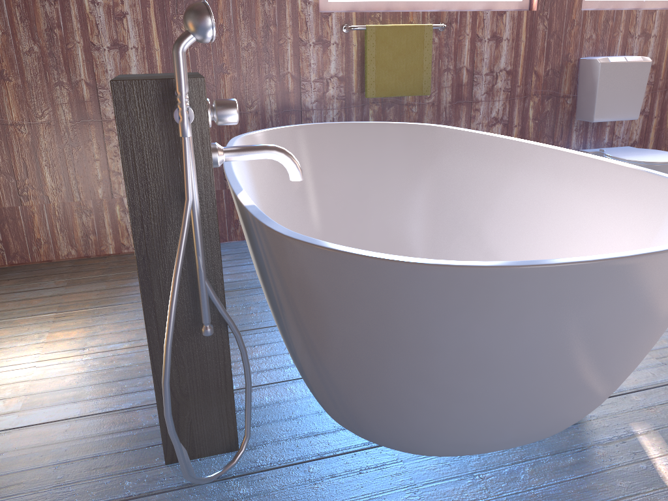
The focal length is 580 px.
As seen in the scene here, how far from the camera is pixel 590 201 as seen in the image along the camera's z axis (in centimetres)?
185

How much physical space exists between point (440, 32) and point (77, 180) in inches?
80.6

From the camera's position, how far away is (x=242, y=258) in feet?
9.63

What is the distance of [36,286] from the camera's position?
264 cm

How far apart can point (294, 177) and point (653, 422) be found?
1.20 metres

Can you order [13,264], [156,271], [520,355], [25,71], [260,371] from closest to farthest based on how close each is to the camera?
[520,355] → [156,271] → [260,371] → [25,71] → [13,264]

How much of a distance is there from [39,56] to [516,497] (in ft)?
8.75

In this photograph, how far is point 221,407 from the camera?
148 cm

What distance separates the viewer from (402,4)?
3.10m

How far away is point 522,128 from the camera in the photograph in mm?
3457

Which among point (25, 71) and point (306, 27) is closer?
point (25, 71)

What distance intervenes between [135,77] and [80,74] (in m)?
1.75

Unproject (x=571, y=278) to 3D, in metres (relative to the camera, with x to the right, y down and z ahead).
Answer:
(0.41, 0.05, 1.01)

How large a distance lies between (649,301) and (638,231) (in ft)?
1.97

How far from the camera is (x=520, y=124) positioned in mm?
3445

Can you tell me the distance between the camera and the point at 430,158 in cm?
265

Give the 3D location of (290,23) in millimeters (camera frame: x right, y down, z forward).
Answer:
(-219, -1148, 2920)

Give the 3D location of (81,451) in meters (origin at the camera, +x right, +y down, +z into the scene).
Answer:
(-0.67, 0.54, 1.55)

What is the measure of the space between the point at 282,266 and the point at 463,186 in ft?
4.69

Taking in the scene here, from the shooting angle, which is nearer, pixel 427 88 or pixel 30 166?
pixel 30 166

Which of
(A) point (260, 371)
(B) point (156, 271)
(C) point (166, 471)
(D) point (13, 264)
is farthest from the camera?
(D) point (13, 264)

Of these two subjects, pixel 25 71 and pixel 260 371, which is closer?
pixel 260 371

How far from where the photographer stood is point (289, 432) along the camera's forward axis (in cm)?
161
